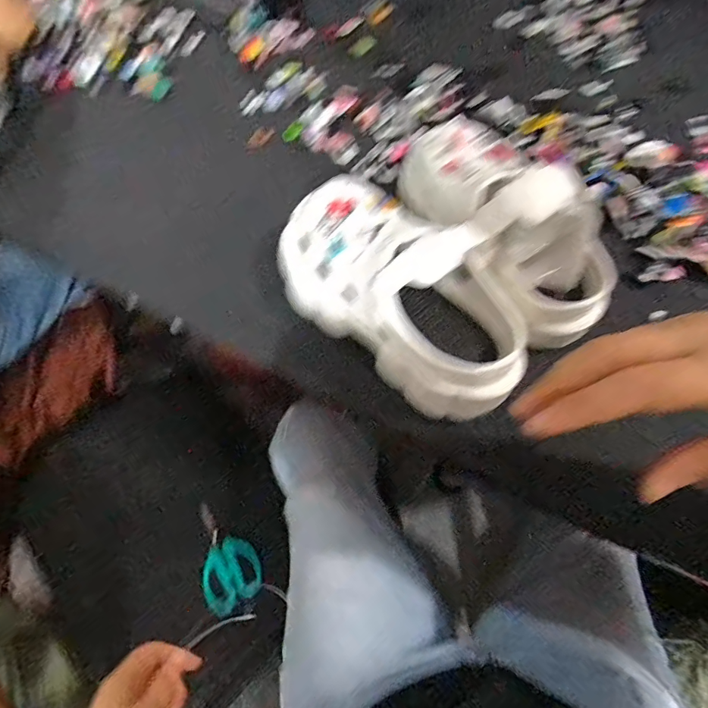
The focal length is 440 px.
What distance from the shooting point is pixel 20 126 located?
68.2 centimetres

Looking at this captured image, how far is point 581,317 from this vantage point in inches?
14.35

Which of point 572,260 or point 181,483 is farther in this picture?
point 181,483

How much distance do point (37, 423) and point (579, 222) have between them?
34.81 inches

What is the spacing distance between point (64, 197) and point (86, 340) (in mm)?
257

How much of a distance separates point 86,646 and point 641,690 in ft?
2.70

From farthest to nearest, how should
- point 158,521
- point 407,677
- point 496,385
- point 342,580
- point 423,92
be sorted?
point 158,521
point 423,92
point 342,580
point 407,677
point 496,385

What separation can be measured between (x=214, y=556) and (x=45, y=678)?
13.50 inches

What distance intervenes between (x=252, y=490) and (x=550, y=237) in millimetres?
745

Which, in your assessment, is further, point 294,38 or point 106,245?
point 106,245

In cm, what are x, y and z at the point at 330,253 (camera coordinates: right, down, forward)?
(-2.2, -9.1, 39.4)

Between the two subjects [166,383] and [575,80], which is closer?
[575,80]

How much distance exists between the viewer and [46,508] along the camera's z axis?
763 mm

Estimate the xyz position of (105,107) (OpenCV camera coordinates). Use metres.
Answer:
(-0.387, -0.385, 0.681)

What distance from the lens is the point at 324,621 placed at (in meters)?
0.48

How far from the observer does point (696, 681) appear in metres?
0.56

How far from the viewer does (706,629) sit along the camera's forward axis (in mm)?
574

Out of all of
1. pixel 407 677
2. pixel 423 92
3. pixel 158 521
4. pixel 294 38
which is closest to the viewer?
pixel 407 677

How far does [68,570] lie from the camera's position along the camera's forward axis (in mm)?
767

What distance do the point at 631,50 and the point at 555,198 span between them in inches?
18.70

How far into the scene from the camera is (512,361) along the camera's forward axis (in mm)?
337

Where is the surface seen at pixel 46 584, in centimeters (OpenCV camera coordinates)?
(-52.6, 39.5, 74.7)

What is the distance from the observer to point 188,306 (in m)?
0.86
